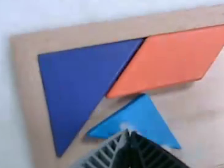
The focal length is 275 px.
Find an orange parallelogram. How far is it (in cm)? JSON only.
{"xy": [175, 60], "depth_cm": 13.6}
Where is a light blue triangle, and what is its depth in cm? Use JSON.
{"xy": [141, 118], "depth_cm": 14.0}
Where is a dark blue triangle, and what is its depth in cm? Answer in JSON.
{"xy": [77, 81], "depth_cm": 12.8}
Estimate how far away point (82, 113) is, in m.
0.13
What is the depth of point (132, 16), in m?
0.14
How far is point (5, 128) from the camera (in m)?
0.13
